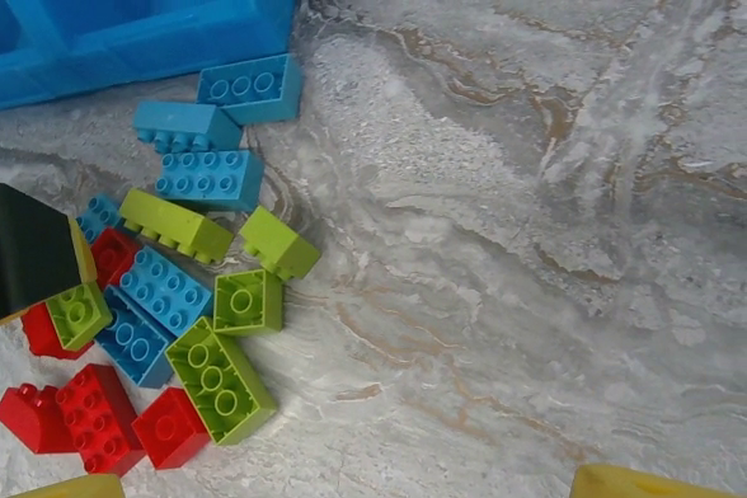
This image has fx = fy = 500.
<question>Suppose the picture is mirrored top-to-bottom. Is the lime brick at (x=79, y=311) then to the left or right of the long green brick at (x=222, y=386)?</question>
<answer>Left</answer>
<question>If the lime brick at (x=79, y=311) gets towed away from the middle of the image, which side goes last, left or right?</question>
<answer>Right</answer>
